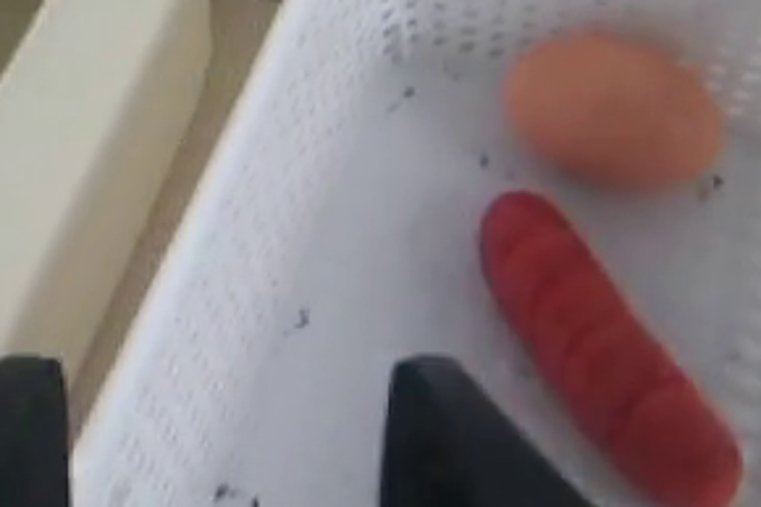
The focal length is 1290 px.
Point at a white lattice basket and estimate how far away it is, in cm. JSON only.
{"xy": [321, 266], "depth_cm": 36.1}
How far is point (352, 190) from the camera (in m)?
0.375
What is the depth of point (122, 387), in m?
0.258
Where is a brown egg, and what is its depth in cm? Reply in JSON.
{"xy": [602, 103], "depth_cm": 34.8}
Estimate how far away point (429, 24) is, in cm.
39.1
